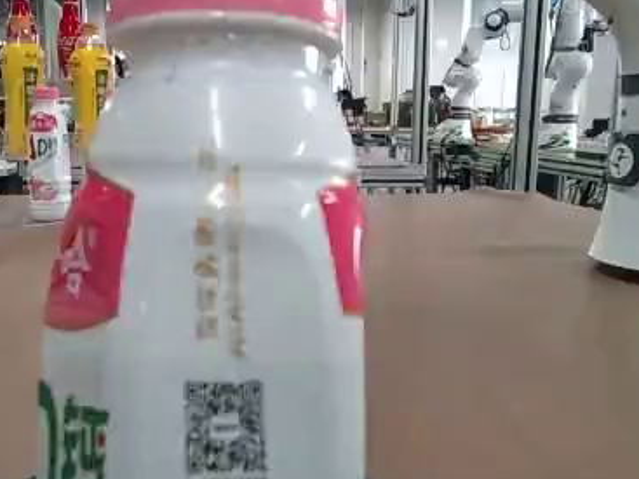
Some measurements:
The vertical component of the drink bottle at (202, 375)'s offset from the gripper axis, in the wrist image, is 3.6 cm up.
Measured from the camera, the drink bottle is 9.8 cm away.
